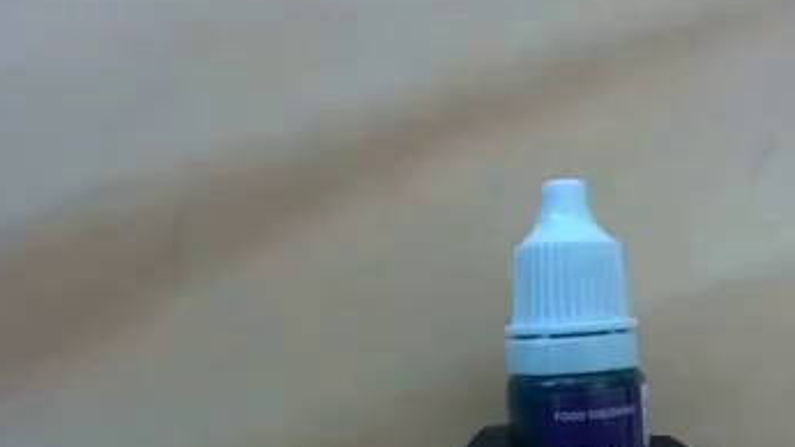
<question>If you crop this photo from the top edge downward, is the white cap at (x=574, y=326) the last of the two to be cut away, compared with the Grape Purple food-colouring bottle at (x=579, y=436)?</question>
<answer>no</answer>
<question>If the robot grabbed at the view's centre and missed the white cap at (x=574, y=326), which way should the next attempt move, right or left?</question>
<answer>right</answer>
